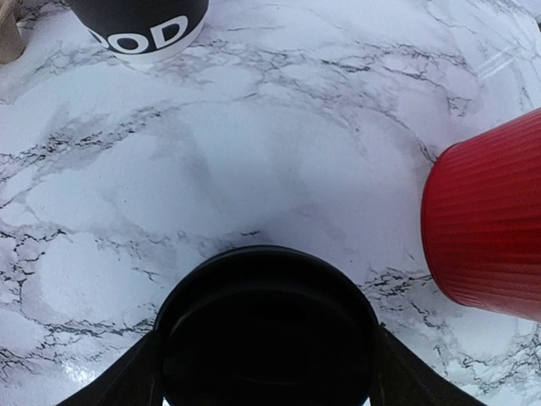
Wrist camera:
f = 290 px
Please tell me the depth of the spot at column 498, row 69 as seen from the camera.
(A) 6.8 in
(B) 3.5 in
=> A
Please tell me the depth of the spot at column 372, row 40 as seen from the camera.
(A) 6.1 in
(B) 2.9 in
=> A
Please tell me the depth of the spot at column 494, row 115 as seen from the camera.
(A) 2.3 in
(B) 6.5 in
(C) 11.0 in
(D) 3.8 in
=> B
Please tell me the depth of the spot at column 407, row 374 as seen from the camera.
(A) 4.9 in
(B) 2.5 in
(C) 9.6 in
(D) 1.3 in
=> B
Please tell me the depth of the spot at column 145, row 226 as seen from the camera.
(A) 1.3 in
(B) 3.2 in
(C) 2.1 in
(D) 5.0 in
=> D
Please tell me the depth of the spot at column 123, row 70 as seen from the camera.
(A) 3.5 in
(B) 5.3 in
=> B
